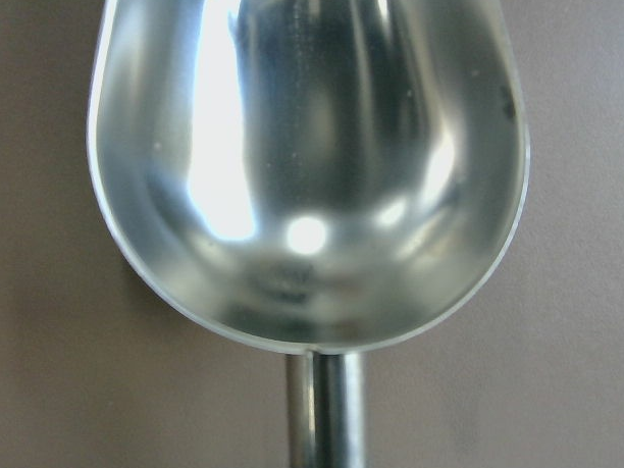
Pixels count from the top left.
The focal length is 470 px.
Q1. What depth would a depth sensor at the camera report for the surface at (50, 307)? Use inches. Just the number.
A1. 5.4

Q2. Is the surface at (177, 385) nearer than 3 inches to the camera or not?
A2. no

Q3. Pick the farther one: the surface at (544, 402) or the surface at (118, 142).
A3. surface at (544, 402)

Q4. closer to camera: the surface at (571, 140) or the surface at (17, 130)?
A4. surface at (17, 130)

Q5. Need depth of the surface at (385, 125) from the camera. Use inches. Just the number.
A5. 5.8

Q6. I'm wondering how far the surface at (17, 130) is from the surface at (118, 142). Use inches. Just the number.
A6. 1.1

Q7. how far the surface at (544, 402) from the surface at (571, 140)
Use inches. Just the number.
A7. 3.6

